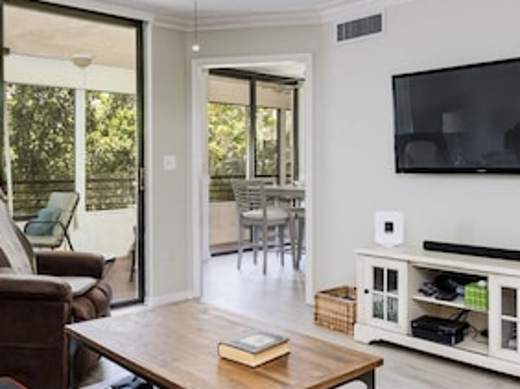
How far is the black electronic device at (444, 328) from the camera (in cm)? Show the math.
Endpoints: (410, 327), (467, 333)
True size ≈ 34.2 cm
Size in the image = √((467 − 410)² + (333 − 327)²) = 57 px
Focal length ≈ 540 px
Distance = focal length × true size ÷ size in the image = 540 × 34.2 ÷ 57 = 324.0 cm
